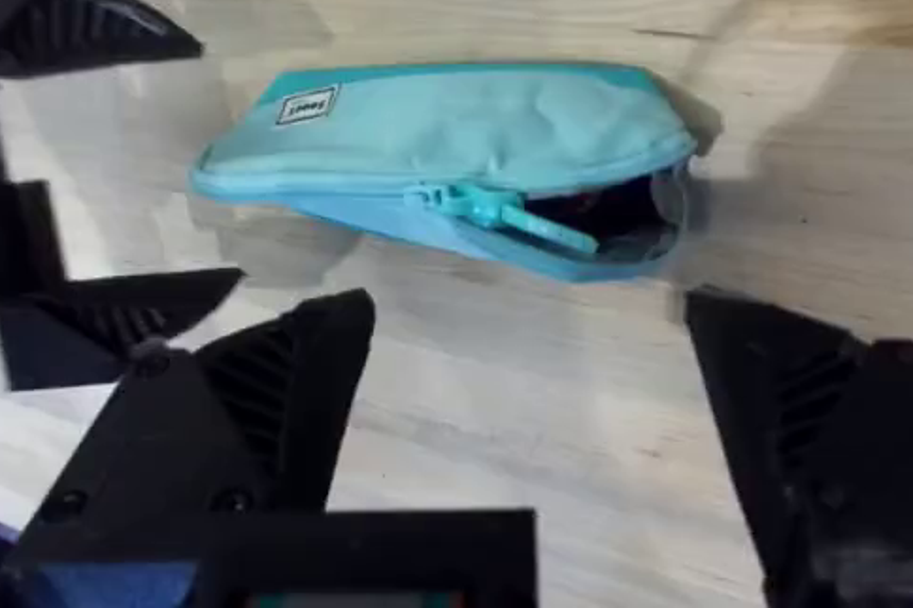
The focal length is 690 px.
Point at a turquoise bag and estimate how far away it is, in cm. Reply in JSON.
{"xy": [510, 163], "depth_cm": 26.2}
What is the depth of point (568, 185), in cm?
25.5
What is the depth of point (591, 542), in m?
0.392
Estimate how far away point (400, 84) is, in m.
0.318
